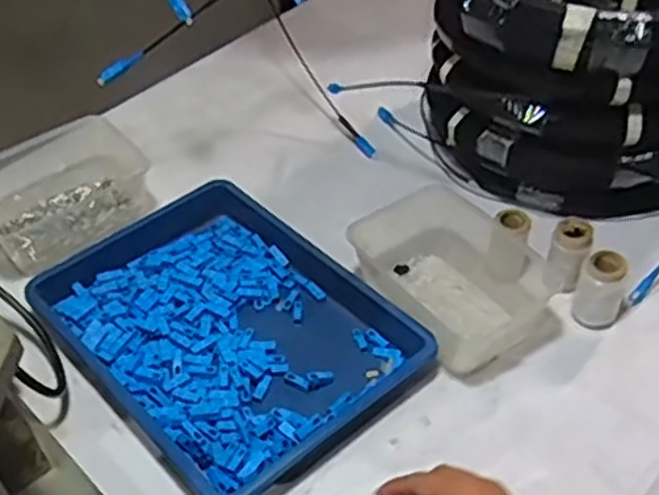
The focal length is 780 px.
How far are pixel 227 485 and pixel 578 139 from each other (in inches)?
18.05

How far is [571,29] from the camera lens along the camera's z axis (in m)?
0.686

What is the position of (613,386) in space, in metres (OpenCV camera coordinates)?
(0.241, 0.120, 0.662)

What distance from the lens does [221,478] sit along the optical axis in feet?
1.908

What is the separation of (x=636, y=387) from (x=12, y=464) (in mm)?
513

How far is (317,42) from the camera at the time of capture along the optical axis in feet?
3.503

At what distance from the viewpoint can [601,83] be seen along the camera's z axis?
2.348ft

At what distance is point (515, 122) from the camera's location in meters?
0.771

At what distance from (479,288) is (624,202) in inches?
6.95

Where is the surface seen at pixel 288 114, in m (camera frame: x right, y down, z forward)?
(-0.050, -0.153, 0.957)

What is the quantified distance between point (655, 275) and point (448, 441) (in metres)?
0.279

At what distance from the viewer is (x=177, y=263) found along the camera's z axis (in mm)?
773

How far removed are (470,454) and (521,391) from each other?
2.95 inches

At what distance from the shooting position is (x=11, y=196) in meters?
0.855

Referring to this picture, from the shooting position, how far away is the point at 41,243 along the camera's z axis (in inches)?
31.17

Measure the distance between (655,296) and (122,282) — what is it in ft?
1.654

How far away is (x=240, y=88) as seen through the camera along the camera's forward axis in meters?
1.022

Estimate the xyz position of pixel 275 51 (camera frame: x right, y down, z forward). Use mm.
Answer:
(-71, -246, 1047)
